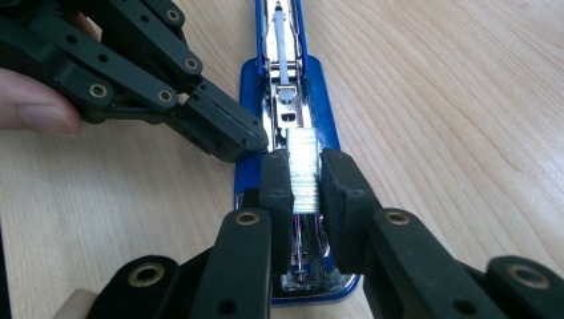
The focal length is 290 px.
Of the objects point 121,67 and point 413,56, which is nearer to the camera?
point 121,67

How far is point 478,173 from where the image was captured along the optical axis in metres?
0.156

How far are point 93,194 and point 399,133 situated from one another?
0.171m

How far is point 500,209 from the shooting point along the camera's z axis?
0.148m

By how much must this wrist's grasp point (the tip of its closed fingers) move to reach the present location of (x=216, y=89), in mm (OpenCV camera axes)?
(-37, -36, 11)

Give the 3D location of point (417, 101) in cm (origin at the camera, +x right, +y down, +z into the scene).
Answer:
(8.2, -3.5, 17.4)

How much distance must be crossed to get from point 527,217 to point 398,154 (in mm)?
70

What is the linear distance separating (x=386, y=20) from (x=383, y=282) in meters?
0.189

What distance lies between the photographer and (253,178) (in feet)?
0.431

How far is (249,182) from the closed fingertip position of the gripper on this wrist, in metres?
0.030

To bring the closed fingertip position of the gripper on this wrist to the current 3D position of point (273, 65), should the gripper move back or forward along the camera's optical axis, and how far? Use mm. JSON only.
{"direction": "forward", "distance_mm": 33}

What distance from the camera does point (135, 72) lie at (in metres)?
0.105

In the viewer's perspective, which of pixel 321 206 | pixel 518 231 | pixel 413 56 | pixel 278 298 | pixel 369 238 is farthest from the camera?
pixel 413 56

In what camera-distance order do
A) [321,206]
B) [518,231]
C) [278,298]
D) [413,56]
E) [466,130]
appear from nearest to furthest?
[321,206]
[278,298]
[518,231]
[466,130]
[413,56]

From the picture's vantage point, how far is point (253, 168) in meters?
0.135

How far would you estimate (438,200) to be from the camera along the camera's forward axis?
0.494ft

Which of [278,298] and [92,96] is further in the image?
[278,298]

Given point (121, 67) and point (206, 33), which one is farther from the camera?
point (206, 33)

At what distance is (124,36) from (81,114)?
38 mm

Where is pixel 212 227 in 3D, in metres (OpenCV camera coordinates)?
(-0.035, 0.035, 0.145)

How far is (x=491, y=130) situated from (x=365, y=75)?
0.261 ft

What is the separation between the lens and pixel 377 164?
0.158 m

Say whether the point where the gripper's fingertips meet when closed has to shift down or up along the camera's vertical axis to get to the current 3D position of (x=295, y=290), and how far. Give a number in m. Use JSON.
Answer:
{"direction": "down", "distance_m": 0.047}

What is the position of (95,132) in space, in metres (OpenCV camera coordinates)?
(-0.108, -0.016, 0.166)

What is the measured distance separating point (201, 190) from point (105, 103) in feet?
0.224

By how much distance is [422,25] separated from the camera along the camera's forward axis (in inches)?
7.76

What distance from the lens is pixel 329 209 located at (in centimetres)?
8.4
